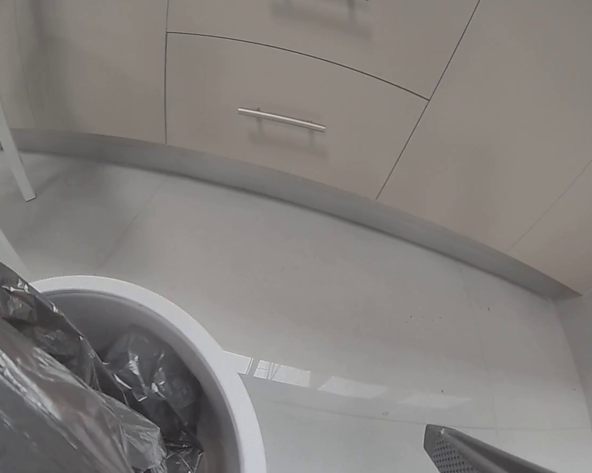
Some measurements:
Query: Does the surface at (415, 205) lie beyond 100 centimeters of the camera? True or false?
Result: false
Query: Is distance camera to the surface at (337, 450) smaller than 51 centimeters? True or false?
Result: true
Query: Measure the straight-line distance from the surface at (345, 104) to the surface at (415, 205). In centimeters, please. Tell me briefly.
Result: The surface at (415, 205) lies at a distance from the surface at (345, 104) of about 25.1 centimeters.
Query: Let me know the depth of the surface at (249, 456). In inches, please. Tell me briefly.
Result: In camera coordinates, the surface at (249, 456) has a depth of 4.2 inches.
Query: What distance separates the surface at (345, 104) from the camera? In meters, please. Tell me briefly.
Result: Looking through the camera, the surface at (345, 104) is about 0.457 meters away.
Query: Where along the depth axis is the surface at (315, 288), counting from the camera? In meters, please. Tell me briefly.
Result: Relative to the camera, the surface at (315, 288) sits at a depth of 0.513 meters.
